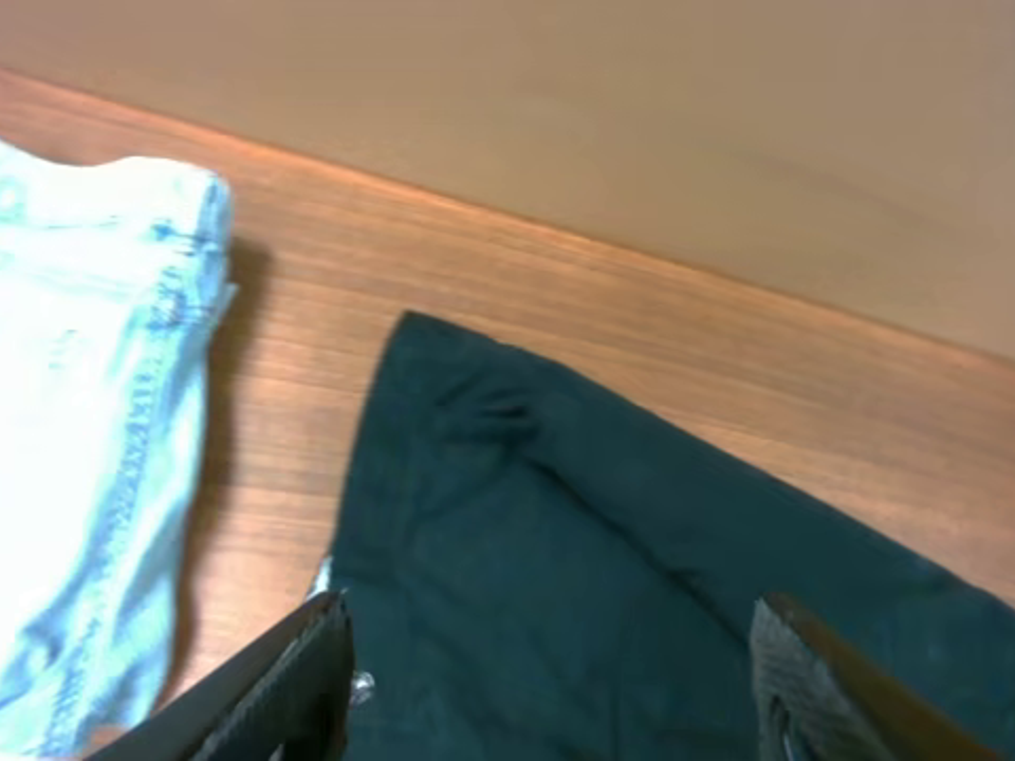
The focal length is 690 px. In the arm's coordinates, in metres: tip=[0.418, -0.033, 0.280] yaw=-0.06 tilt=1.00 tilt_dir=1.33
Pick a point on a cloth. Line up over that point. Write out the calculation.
Cloth: pixel (56, 292)
Where the gripper would land: (384, 728)
Offset right in the image ≈ -0.198 m
Offset up in the image ≈ 0.195 m
Image right, in the arm's axes = (cos(yaw), sin(yaw)) = (cos(-0.06), sin(-0.06)) = (0.998, -0.060)
Image up, in the arm's axes = (-sin(yaw), cos(yaw)) = (0.060, 0.998)
Move = offset right * image right + offset up * image up = -0.198 * (0.998, -0.060) + 0.195 * (0.060, 0.998) = (-0.186, 0.206) m
New position = tip + move = (0.418, -0.033) + (-0.186, 0.206) = (0.232, 0.173) m
Distance to move = sqrt((-0.186)^2 + 0.206^2) = 0.278 m
Lined up before the move (within 0.02 m)? 0.278 >= 0.02, so no
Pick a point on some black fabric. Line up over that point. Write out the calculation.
Black fabric: pixel (567, 546)
Where the gripper would land: (384, 728)
Offset right in the image ≈ 0.095 m
Offset up in the image ≈ 0.102 m
Image right, in the arm's axes = (cos(yaw), sin(yaw)) = (cos(-0.06), sin(-0.06)) = (0.998, -0.060)
Image up, in the arm's axes = (-sin(yaw), cos(yaw)) = (0.060, 0.998)
Move = offset right * image right + offset up * image up = 0.095 * (0.998, -0.060) + 0.102 * (0.060, 0.998) = (0.101, 0.096) m
New position = tip + move = (0.418, -0.033) + (0.101, 0.096) = (0.519, 0.063) m
Distance to move = sqrt(0.101^2 + 0.096^2) = 0.139 m
Lined up before the move (within 0.02 m)? 0.139 >= 0.02, so no
